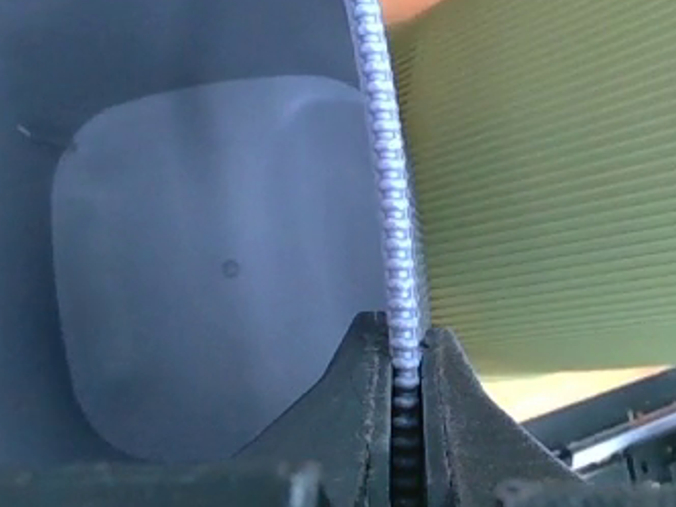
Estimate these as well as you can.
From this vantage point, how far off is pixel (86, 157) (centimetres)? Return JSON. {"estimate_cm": 34.3}
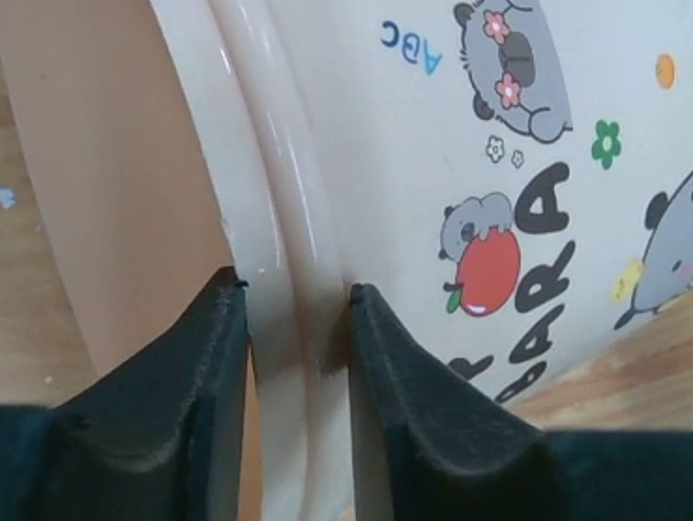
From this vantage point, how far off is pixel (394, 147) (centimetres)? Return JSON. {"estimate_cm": 14.6}
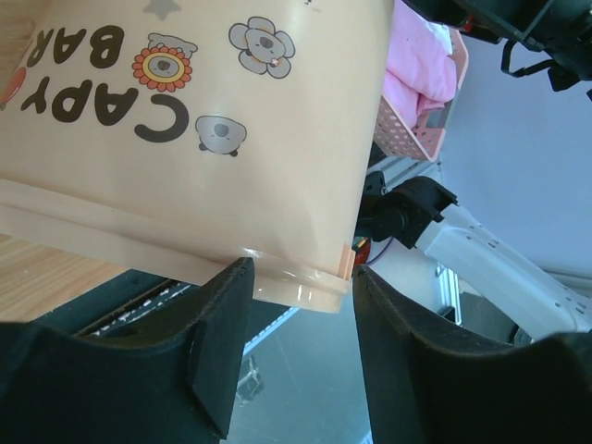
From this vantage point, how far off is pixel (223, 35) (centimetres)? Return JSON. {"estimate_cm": 16.0}
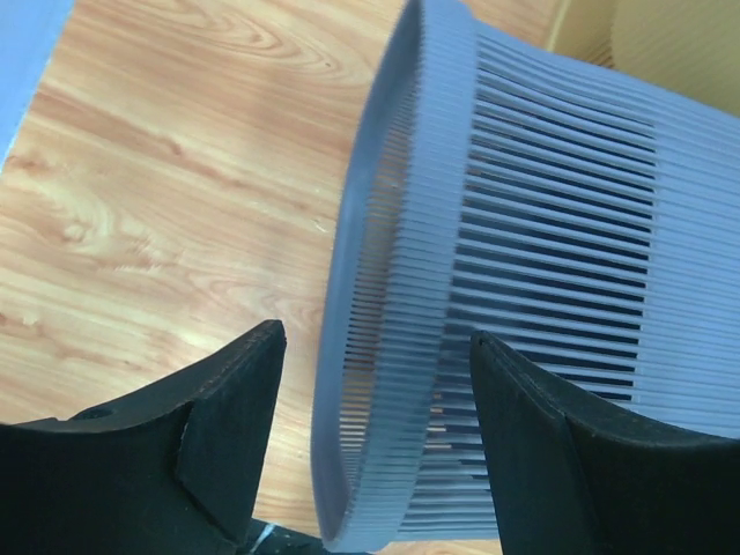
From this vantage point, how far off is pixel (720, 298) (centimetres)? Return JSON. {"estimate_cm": 17.3}
